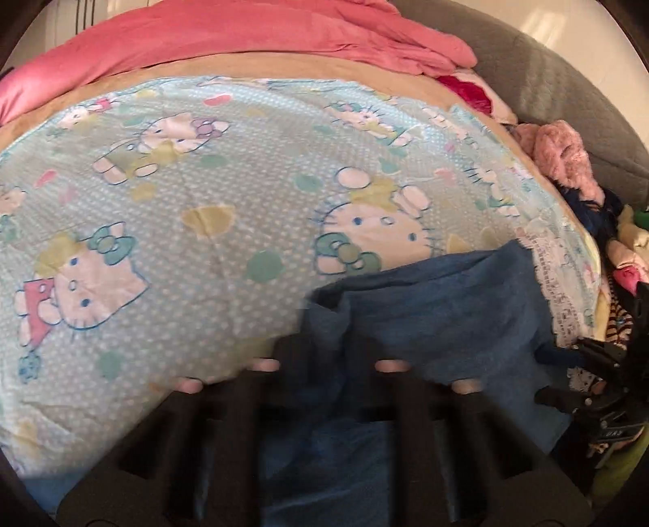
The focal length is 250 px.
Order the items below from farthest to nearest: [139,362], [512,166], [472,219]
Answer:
[512,166]
[472,219]
[139,362]

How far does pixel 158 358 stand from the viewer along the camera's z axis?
9.5 centimetres

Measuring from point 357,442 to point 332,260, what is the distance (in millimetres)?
106

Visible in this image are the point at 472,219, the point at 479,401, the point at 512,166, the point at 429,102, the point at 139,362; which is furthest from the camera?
the point at 429,102

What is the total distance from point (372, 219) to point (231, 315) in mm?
118

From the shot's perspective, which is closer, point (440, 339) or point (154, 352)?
point (154, 352)

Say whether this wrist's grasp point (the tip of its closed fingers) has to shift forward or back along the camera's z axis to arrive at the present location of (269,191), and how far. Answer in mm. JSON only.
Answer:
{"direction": "forward", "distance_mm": 39}

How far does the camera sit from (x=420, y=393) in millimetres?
66

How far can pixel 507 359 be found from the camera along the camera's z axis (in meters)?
0.132

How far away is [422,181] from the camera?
0.234 metres

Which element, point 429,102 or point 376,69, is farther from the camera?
point 376,69

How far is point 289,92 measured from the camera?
26.6 cm

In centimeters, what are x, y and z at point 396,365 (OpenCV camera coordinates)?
(2.6, 3.9, 8.2)

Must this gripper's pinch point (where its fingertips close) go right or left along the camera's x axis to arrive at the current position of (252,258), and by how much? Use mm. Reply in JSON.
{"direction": "left", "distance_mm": 41}

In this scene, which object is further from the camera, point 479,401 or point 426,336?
point 426,336

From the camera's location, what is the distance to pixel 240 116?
0.691 ft

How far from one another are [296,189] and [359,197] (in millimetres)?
49

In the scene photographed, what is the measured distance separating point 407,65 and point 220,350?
985 mm

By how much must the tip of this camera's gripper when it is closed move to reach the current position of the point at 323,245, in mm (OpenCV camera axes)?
(0, -43, 27)

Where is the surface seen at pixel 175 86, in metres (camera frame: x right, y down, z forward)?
(-0.190, -0.220, 0.220)

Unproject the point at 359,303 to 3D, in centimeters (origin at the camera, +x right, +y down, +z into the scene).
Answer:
(1.9, 2.4, 13.2)

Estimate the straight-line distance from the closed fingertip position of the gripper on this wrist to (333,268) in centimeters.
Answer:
3.6

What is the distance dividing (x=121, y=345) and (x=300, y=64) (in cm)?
51.6

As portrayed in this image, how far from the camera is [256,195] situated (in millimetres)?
165

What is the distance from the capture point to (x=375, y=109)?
303mm

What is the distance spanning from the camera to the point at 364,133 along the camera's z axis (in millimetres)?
258

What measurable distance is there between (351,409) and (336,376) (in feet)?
0.061
